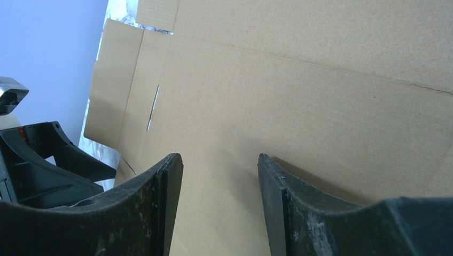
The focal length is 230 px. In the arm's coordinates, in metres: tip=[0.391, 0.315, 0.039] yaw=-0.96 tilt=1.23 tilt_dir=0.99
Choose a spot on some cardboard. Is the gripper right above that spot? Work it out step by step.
Cardboard: at (353, 126)
Spot straight below the gripper: (247, 160)
Offset right in the image ≈ 0.074 m
Offset up in the image ≈ 0.013 m
Image right, in the arm's axes = (cos(yaw), sin(yaw)) = (cos(-0.96), sin(-0.96)) = (0.574, -0.819)
Image up, in the arm's axes = (-sin(yaw), cos(yaw)) = (0.819, 0.574)
Move = offset right × image right + offset up × image up = 0.074 × (0.574, -0.819) + 0.013 × (0.819, 0.574) = (0.053, -0.053) m
Goal = tip + move = (0.391, 0.315) + (0.053, -0.053) = (0.444, 0.262) m
Distance to move = √(0.053² + (-0.053)²) = 0.075 m
Lined up (within 0.02 m)? 0.075 ≥ 0.02, so no
